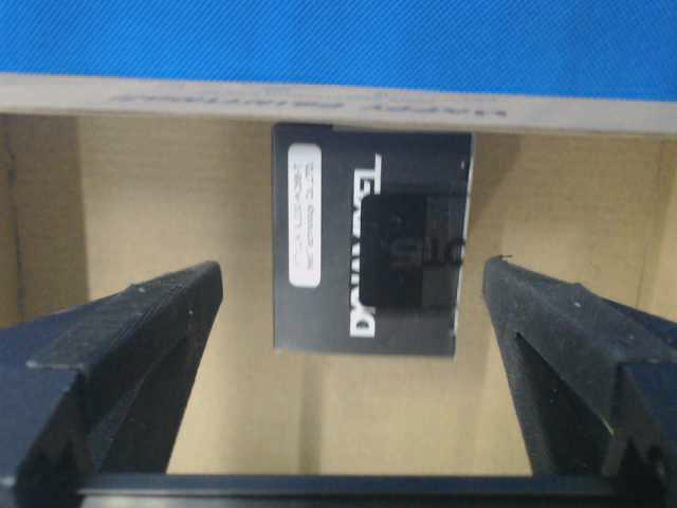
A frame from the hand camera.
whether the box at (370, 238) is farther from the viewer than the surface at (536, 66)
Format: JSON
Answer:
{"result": false}
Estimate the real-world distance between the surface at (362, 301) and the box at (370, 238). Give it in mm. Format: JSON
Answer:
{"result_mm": 16}
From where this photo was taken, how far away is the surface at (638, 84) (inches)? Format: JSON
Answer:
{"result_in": 7.9}
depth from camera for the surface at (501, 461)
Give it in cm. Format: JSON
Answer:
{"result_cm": 24.8}
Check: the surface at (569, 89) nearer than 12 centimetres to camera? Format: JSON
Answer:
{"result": false}
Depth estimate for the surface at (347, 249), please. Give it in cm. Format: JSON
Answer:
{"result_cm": 16.7}
